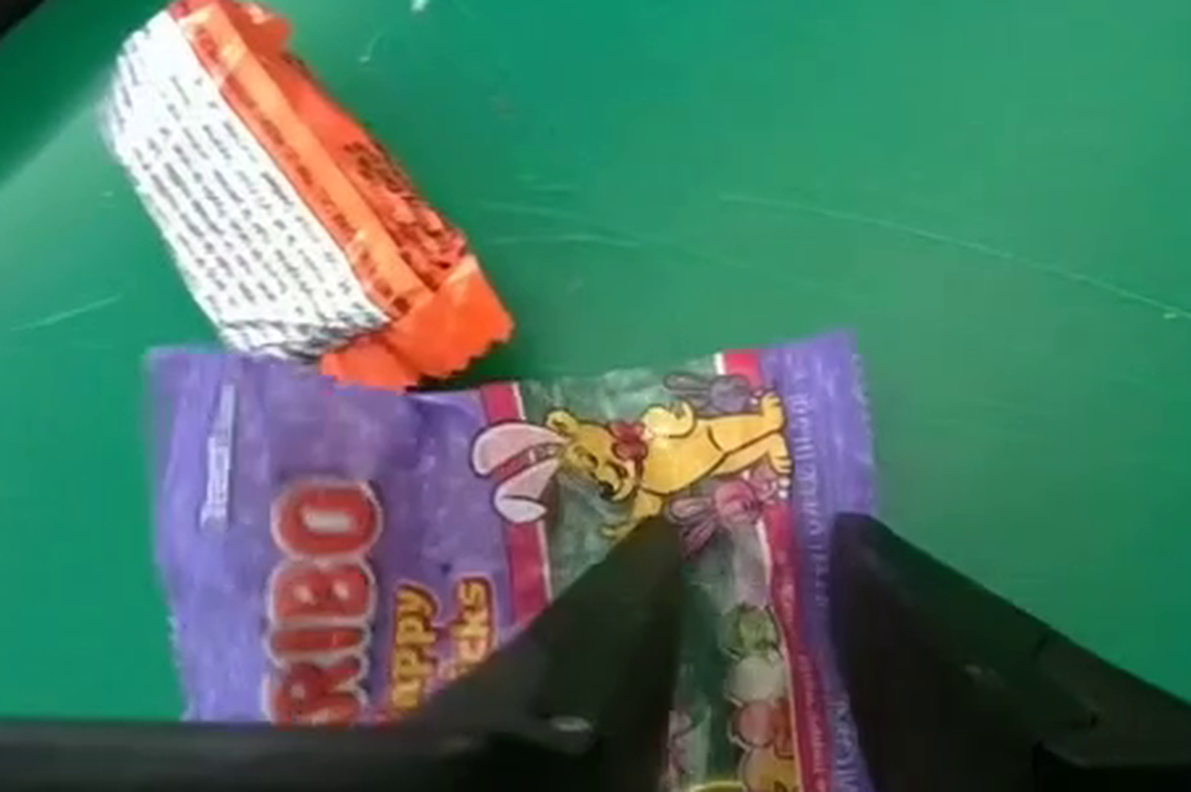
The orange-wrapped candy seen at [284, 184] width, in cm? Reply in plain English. In reality, the orange-wrapped candy seen at [284, 184] is 2.8 cm wide.
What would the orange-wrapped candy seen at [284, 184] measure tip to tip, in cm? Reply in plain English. The real-world length of the orange-wrapped candy seen at [284, 184] comes to approximately 5.3 cm.
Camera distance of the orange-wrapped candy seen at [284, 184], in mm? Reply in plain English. The z-distance from the camera to the orange-wrapped candy seen at [284, 184] is 97 mm.
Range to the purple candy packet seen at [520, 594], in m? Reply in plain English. The depth of the purple candy packet seen at [520, 594] is 0.102 m.
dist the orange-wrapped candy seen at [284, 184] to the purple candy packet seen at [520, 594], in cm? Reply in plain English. The estimated distance from the purple candy packet seen at [520, 594] to the orange-wrapped candy seen at [284, 184] is 5.5 cm.
